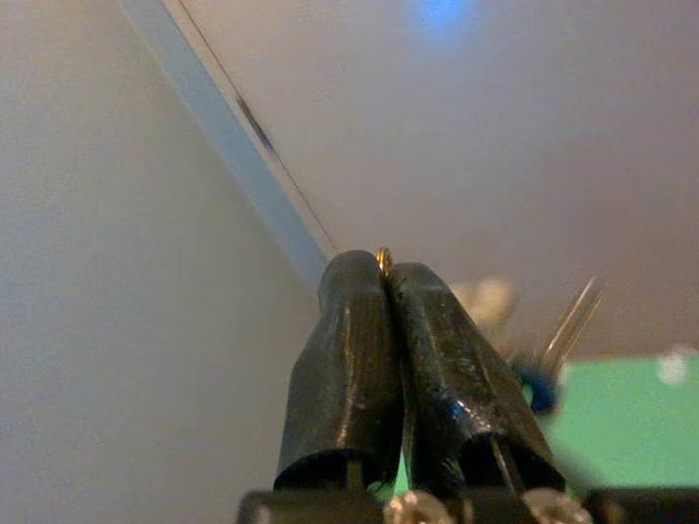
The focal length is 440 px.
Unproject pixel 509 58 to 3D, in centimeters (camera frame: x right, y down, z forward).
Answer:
(24.4, -30.1, 66.7)

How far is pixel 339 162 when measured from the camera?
864mm

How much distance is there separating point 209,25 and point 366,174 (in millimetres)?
423

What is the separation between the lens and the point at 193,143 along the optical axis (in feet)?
3.04

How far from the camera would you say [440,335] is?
0.214ft

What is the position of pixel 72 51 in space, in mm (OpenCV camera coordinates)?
(-489, -362, 777)

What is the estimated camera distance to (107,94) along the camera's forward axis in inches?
31.68

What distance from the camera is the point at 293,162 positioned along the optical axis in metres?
0.91

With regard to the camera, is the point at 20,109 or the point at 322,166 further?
the point at 322,166

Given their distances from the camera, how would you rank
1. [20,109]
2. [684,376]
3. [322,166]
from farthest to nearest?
[322,166] → [20,109] → [684,376]

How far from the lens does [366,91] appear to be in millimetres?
782

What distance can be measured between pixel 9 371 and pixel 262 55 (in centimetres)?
65.6

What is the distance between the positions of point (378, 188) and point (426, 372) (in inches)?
31.82

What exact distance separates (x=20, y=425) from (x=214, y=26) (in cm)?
74.0

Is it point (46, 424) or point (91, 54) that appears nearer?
point (46, 424)

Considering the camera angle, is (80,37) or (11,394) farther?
(80,37)

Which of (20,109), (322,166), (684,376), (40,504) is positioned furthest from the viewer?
(322,166)

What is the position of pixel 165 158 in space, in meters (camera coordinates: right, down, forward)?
(-0.358, -0.190, 0.857)

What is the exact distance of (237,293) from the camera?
875 millimetres

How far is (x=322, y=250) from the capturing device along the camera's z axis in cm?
96.4

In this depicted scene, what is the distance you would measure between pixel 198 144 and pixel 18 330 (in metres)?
0.50

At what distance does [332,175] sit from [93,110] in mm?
442

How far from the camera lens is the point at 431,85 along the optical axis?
0.73 metres
